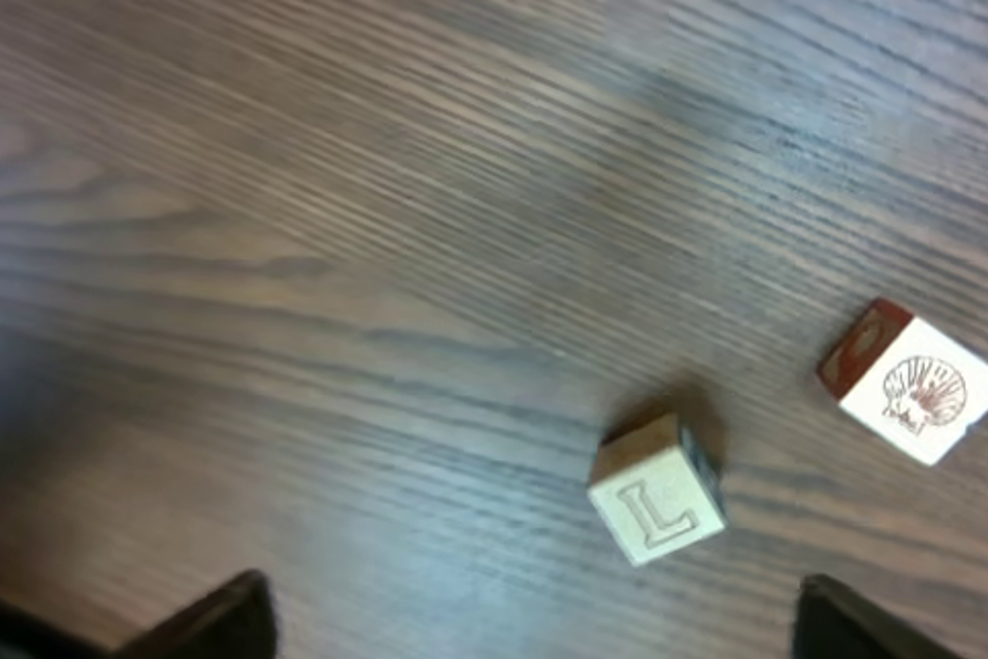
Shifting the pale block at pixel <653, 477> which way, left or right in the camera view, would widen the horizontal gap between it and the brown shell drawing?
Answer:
left
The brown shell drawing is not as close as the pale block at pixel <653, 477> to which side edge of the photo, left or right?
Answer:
left
